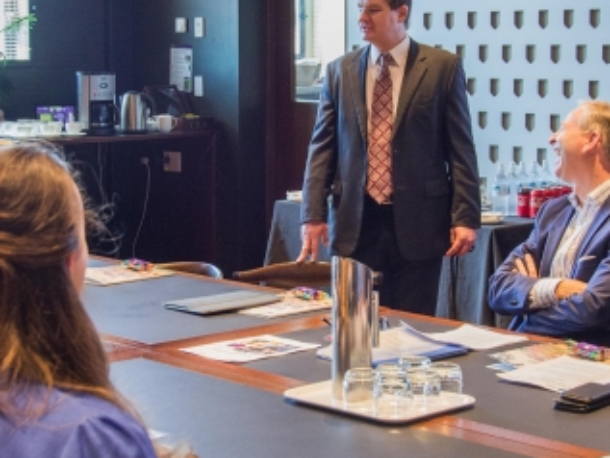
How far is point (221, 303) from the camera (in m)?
4.340
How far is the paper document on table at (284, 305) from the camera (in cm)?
431.6
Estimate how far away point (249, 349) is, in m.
3.699
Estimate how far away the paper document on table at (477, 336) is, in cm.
379.3
